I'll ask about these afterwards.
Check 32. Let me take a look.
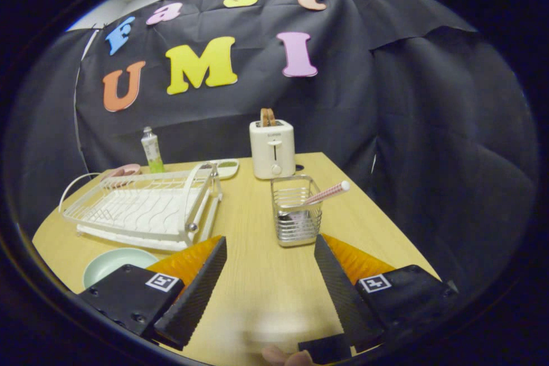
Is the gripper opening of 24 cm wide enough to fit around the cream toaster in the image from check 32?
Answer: Yes.
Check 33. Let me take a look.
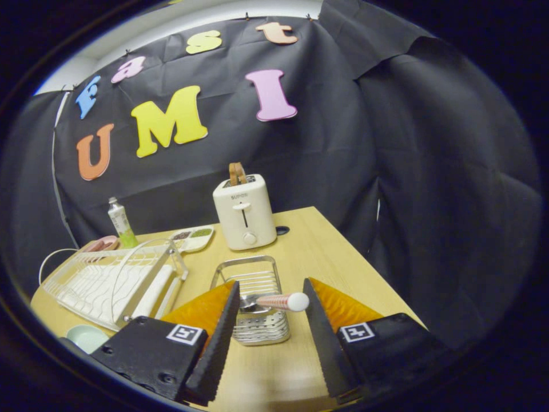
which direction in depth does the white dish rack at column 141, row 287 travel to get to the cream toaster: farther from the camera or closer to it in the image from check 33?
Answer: Farther.
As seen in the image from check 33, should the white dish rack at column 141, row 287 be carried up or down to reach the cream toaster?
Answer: Up.
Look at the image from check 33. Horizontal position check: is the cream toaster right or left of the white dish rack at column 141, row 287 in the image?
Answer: Right.
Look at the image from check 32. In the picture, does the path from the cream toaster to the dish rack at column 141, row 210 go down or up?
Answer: Down.
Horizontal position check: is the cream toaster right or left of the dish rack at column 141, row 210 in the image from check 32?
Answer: Right.
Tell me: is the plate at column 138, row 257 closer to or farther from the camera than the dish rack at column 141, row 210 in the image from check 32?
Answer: Closer.
